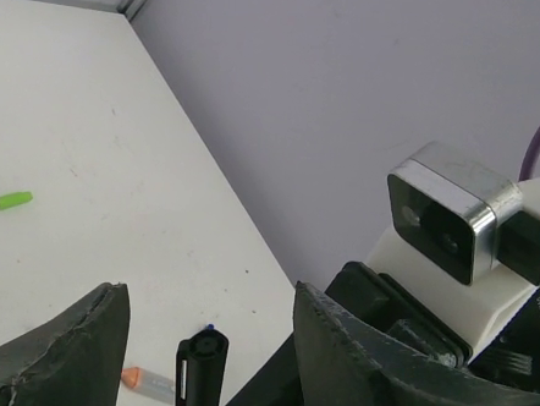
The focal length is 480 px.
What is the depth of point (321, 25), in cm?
71.3
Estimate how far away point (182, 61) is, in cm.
86.7
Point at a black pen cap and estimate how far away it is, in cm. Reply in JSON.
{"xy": [202, 356], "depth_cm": 13.8}
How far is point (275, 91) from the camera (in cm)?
78.1
